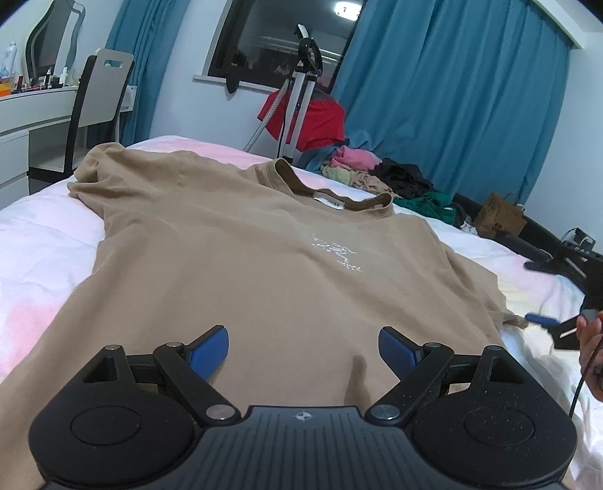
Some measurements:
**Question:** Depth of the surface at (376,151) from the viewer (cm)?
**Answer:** About 148.2 centimetres.

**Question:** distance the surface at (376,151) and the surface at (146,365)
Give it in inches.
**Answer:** That's roughly 63.5 inches.

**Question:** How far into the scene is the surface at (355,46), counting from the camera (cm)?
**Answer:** About 113.7 centimetres from the camera.

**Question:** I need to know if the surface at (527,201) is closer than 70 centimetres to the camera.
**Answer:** no

